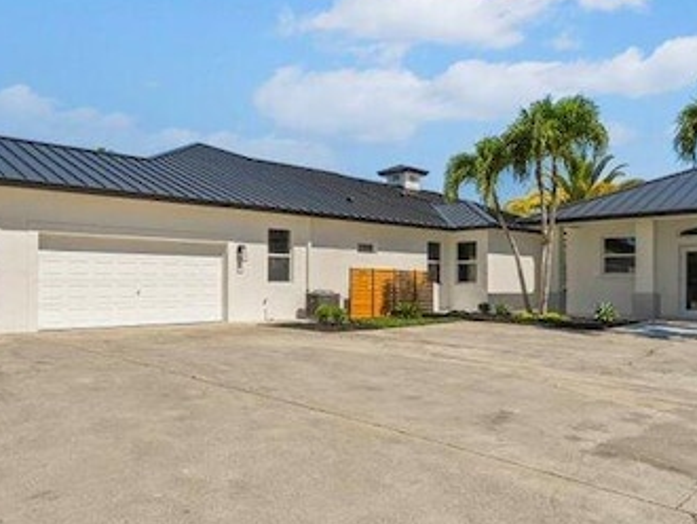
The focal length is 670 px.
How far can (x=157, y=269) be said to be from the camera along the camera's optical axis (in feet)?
57.5

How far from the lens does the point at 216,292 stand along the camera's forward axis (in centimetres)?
1873

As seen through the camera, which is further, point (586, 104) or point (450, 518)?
point (586, 104)

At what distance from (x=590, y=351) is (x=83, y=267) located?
11.7 m

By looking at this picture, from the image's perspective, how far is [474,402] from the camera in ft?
27.9

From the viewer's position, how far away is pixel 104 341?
13641mm

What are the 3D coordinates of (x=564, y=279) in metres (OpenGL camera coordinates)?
(7.61, -0.69, -24.35)

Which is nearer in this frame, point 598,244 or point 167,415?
point 167,415

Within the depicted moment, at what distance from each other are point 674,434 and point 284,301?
47.0 ft

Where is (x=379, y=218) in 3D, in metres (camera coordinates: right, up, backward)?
(0.99, 1.42, -23.06)

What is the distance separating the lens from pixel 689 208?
2017cm

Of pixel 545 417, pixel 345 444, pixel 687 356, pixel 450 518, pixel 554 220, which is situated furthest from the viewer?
pixel 554 220

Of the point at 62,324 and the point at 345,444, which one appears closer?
the point at 345,444

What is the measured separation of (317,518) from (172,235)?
14244 mm

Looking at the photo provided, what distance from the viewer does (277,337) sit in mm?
15708

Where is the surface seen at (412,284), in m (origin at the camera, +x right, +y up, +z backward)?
(2.25, -0.84, -24.21)

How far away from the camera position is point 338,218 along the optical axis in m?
21.7

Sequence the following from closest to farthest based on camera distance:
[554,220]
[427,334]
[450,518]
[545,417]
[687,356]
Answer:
[450,518] → [545,417] → [687,356] → [427,334] → [554,220]

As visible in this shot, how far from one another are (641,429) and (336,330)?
36.8ft

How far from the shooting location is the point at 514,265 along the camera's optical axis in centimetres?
2620

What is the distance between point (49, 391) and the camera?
841 centimetres

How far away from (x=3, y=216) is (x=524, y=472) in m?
13.1

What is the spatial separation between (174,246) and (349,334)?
530 centimetres
